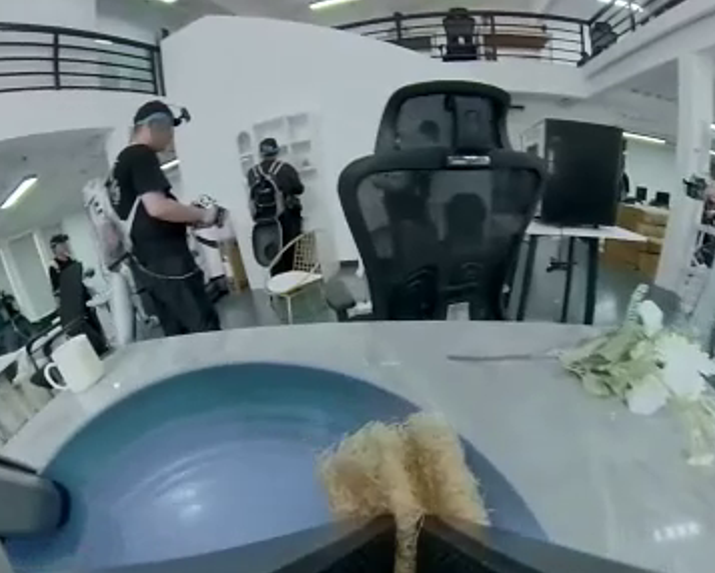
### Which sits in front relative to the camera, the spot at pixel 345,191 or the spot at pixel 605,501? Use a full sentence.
Between the spot at pixel 345,191 and the spot at pixel 605,501, the one that comes first in depth is the spot at pixel 605,501.

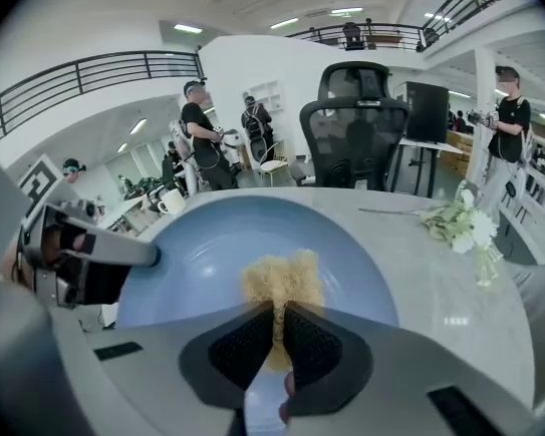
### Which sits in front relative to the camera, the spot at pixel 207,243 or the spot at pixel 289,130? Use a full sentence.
Between the spot at pixel 207,243 and the spot at pixel 289,130, the one that comes first in depth is the spot at pixel 207,243.

